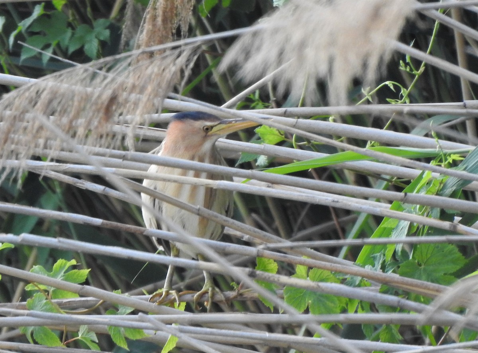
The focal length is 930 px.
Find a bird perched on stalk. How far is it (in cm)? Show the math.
Position in the image: (194, 148)
Edge pixels: (177, 299), (200, 112)
Size in the image = √((200 − 177)² + (299 − 112)²) = 188 px
Real size ≈ 20.5 cm
Depth = focal length × real size / size in the image = 930 × 20.5 / 188 = 101.4 cm
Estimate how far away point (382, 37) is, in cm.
59.8
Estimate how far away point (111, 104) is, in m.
0.663
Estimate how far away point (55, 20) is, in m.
1.138
